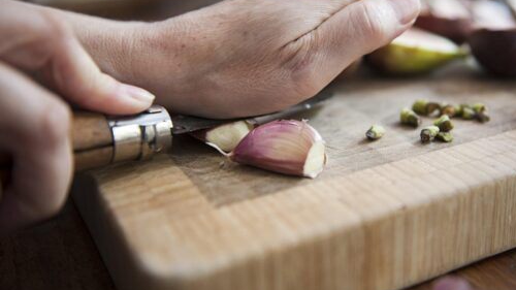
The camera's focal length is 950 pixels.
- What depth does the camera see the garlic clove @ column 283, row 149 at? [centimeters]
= 38.0
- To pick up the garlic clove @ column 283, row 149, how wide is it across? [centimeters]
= 2.1
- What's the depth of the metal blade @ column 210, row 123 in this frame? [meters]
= 0.409
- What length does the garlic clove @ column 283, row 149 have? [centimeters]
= 3.5
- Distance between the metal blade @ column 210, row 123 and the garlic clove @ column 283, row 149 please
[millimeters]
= 45
